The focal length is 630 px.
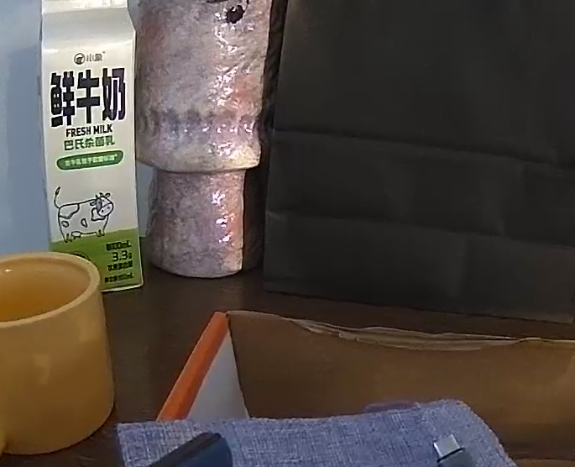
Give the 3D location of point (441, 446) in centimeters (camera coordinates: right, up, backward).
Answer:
(5.2, -7.4, -20.4)

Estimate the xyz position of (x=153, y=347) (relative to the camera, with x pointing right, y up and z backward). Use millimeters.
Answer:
(-92, -74, -412)

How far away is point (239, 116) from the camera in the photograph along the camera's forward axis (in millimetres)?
477

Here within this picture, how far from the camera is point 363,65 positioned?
45.0cm

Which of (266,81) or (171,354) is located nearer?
(171,354)

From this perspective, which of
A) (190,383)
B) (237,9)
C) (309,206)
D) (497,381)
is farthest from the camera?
(309,206)

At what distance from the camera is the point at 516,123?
1.417 ft

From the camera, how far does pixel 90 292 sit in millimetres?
309

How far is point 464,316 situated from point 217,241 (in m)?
0.208

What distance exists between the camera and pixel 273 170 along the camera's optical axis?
482 mm

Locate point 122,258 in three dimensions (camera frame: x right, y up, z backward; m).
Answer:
(-0.132, -0.018, -0.487)

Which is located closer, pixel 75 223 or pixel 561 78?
pixel 561 78

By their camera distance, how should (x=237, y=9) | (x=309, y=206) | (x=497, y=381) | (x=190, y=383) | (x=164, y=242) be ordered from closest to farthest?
(x=190, y=383)
(x=497, y=381)
(x=237, y=9)
(x=309, y=206)
(x=164, y=242)

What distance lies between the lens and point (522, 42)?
41.6 cm

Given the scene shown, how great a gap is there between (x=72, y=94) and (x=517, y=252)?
354mm

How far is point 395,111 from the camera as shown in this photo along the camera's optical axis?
453 mm

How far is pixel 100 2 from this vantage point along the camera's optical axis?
444 millimetres

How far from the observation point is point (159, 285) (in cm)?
50.9

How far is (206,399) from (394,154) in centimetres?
26.8

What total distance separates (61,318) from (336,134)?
0.257 metres

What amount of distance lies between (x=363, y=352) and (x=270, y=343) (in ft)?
0.148

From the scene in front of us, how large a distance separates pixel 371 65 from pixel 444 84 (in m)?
0.055
